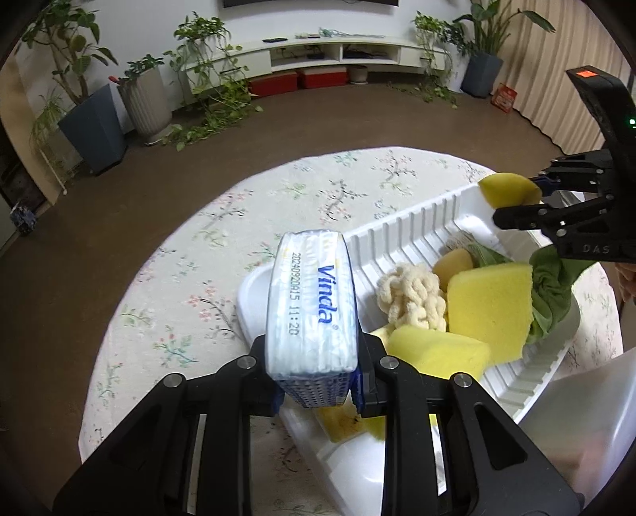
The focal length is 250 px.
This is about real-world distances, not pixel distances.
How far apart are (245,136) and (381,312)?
1243 millimetres

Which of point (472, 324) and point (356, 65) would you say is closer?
point (472, 324)

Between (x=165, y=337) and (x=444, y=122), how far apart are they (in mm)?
1722

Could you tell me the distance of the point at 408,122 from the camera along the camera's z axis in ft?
4.02

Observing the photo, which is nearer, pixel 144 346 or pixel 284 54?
pixel 144 346

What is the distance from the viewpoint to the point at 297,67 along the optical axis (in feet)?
4.19

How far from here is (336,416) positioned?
107mm

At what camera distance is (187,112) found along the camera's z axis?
1.29 m

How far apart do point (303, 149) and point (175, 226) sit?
65.1 cm

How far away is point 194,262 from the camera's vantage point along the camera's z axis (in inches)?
8.02

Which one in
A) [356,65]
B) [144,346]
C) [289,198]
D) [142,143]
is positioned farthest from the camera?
[356,65]

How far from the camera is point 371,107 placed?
4.311 ft

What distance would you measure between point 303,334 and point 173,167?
4.272ft

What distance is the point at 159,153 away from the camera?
1130 mm

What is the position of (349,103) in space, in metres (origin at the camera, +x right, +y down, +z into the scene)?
(0.217, -0.960, 1.343)

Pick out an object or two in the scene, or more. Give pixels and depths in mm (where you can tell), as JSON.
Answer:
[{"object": "round bench", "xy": [207, 254], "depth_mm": 209}, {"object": "Vinda tissue pack", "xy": [312, 314], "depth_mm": 68}, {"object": "small tan ball", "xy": [453, 264], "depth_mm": 162}, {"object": "white tray", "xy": [413, 238], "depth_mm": 211}, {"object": "green cloth", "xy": [551, 292]}]

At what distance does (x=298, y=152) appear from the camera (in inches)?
41.22

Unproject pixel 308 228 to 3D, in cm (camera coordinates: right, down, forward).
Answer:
(-0.7, -2.3, 22.3)
